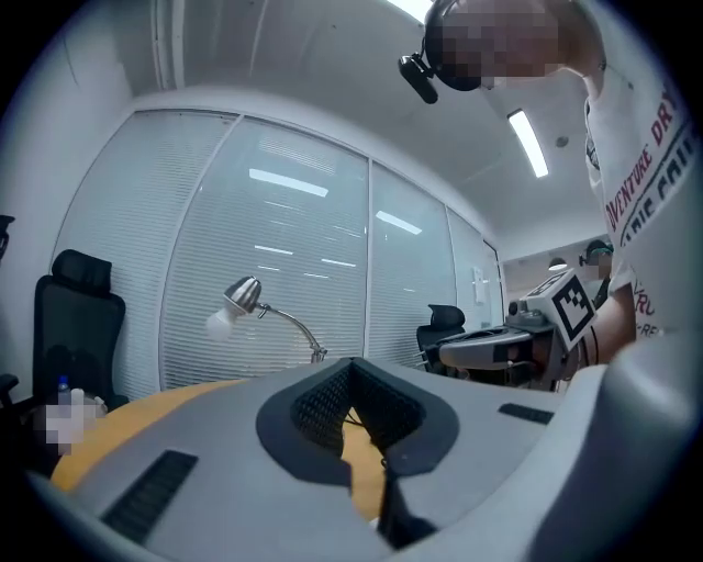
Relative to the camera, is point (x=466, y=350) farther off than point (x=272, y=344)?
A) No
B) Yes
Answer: A) No
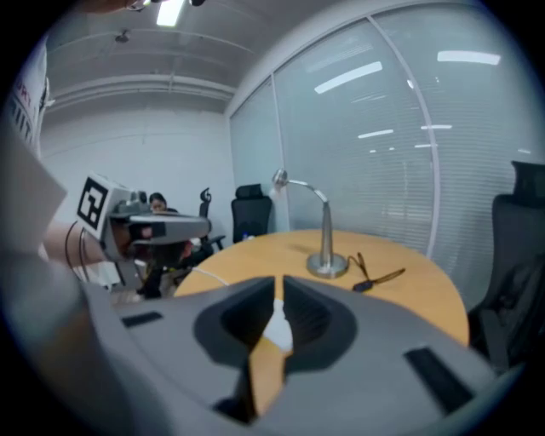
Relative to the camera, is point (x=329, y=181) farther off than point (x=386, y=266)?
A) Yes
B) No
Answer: A) Yes
